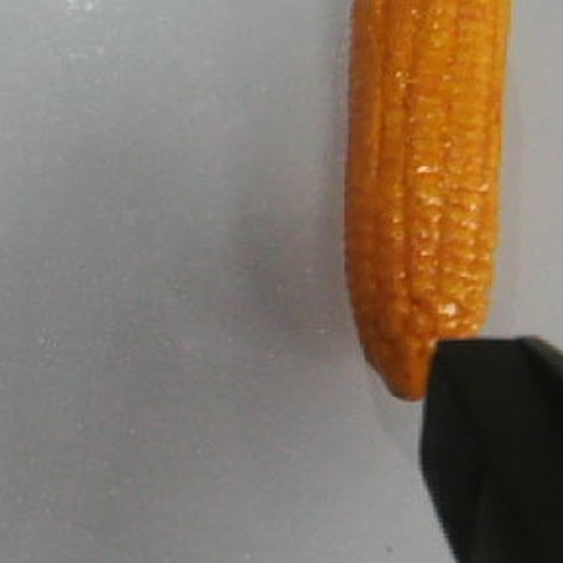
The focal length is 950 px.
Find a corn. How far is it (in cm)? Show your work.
Position in the image: (430, 16)
Endpoints: (348, 151), (500, 158)
Apparent size = √((500 − 348)² + (158 − 151)²) = 152 px
Physical size ≈ 4.0 cm
Distance from the camera = focal length × physical size / apparent size = 950 × 4.0 / 152 = 25.0 cm
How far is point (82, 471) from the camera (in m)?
0.270
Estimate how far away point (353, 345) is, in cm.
27.6
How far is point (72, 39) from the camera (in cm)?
31.5
